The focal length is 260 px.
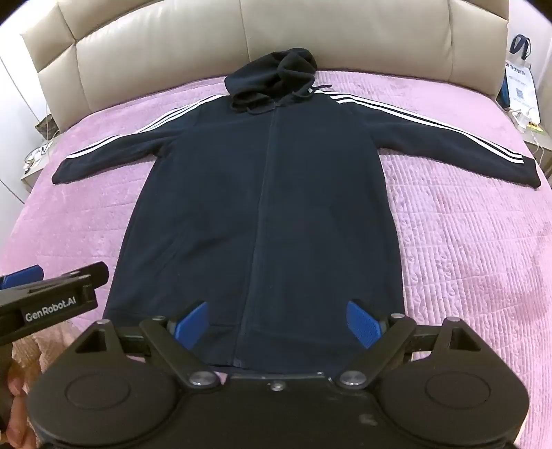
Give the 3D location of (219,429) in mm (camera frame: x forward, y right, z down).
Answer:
(39, -12, 37)

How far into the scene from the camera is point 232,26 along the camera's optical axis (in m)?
0.54

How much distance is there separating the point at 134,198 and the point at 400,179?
0.52m

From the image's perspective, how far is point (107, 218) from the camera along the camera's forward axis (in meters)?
0.44

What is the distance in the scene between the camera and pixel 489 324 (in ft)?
0.88

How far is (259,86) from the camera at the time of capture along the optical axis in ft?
1.78

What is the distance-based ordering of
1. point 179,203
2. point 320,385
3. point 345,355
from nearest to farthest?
point 320,385 < point 345,355 < point 179,203

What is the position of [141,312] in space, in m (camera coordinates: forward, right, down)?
(0.334, -0.210, 0.112)

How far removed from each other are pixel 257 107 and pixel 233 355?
0.53 m

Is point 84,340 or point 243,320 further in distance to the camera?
point 243,320

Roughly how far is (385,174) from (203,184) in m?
0.33

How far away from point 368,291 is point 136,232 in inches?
15.56

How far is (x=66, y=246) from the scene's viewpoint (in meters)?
0.42

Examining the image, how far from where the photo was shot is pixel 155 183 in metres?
0.47

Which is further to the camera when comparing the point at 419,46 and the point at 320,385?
the point at 419,46

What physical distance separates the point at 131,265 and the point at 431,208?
1.687 ft

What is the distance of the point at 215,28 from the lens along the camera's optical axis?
21.38 inches

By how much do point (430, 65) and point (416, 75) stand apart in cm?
6.5

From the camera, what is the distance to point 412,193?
39.6 cm

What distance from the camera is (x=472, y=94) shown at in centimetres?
58.3

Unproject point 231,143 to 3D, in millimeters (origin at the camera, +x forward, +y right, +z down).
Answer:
(494, -101, -195)

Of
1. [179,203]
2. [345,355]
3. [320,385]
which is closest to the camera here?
[320,385]
